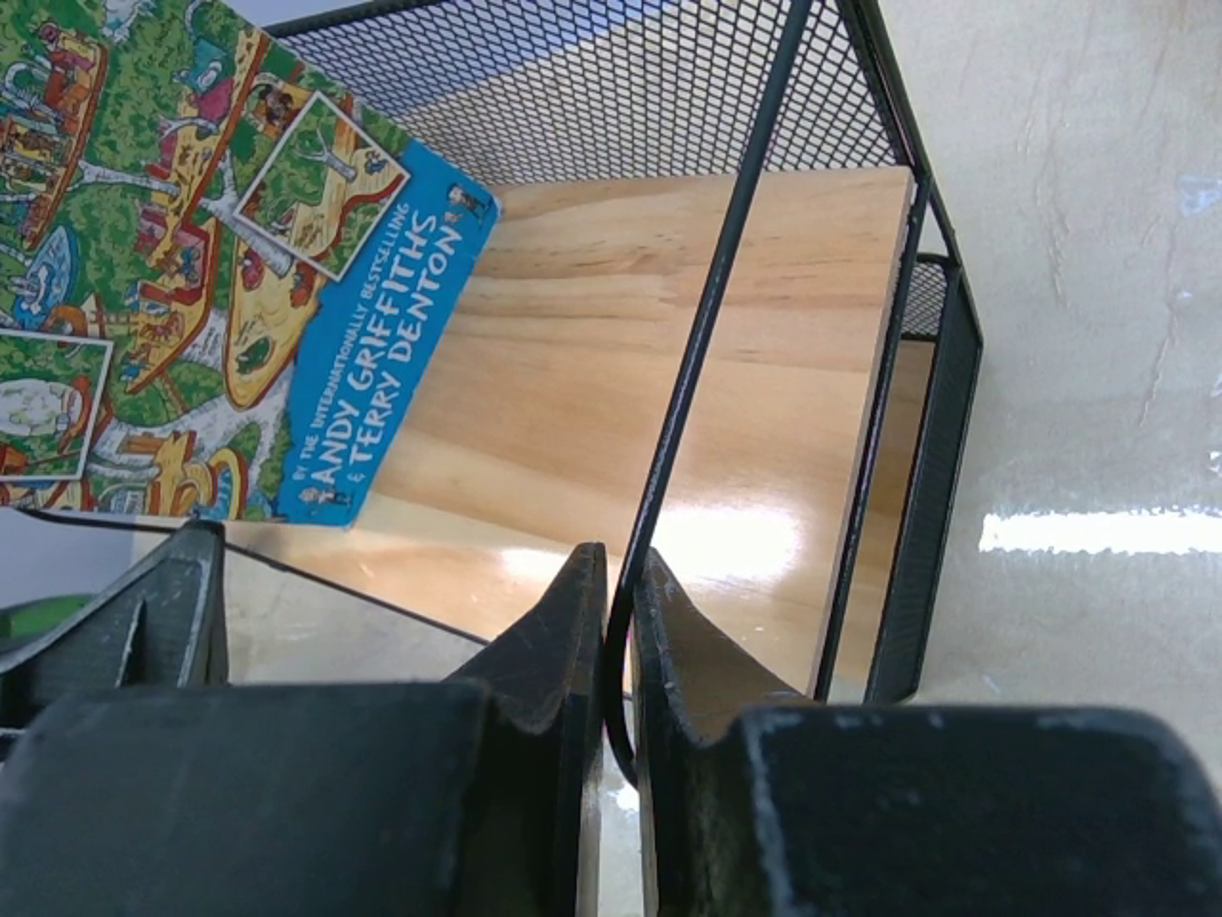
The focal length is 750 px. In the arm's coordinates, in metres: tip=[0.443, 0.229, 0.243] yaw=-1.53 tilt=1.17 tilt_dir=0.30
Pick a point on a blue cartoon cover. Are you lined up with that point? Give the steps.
Blue cartoon cover: pixel (210, 249)
Where the gripper would land, going straight down: (736, 580)
Offset right in the picture ≈ -0.094 m
Offset up in the picture ≈ 0.078 m
Picture right, in the arm's axes = (cos(yaw), sin(yaw)) = (cos(-1.53), sin(-1.53)) = (0.041, -0.999)
Picture up, in the arm's axes = (-sin(yaw), cos(yaw)) = (0.999, 0.041)
Move = offset right · picture right + offset up · picture up = -0.094 · (0.041, -0.999) + 0.078 · (0.999, 0.041) = (0.074, 0.097) m
Goal = tip + move = (0.443, 0.229) + (0.074, 0.097) = (0.517, 0.326) m
Length of the move = √(0.074² + 0.097²) = 0.122 m
Lined up (within 0.02 m)? 0.122 ≥ 0.02, so no
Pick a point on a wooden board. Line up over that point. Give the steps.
Wooden board: pixel (650, 383)
Where the gripper would land, going straight down: (736, 580)
Offset right in the picture ≈ -0.023 m
Offset up in the picture ≈ 0.058 m
Picture right, in the arm's axes = (cos(yaw), sin(yaw)) = (cos(-1.53), sin(-1.53)) = (0.041, -0.999)
Picture up, in the arm's axes = (-sin(yaw), cos(yaw)) = (0.999, 0.041)
Move = offset right · picture right + offset up · picture up = -0.023 · (0.041, -0.999) + 0.058 · (0.999, 0.041) = (0.057, 0.025) m
Goal = tip + move = (0.443, 0.229) + (0.057, 0.025) = (0.500, 0.254) m
Length of the move = √(0.057² + 0.025²) = 0.062 m
Lined up to begin with (within 0.02 m)? 0.062 ≥ 0.02, so no
